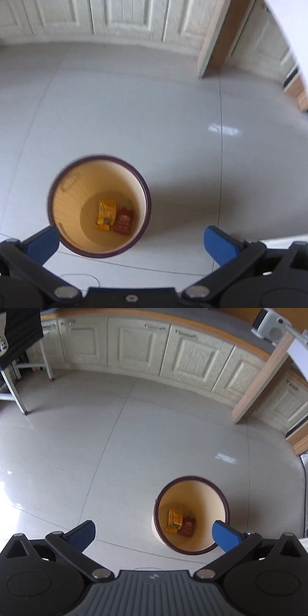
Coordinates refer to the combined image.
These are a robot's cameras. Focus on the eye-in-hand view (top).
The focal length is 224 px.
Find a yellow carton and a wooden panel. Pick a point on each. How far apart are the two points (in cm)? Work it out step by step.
Yellow carton: at (105, 211), depth: about 70.6 cm
Wooden panel: at (219, 24), depth: about 64.2 cm
Offset across the image: about 77.5 cm
Depth offset = 70.6 - 64.2 = 6.4 cm
Total distance = sqrt(offset across the image^2 + depth offset^2) = sqrt(77.5^2 + 6.4^2) = 77.8 cm
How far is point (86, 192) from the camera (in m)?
0.680
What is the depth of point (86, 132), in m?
0.822
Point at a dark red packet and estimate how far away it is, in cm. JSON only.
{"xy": [124, 220], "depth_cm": 69.5}
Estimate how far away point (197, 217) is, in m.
0.728
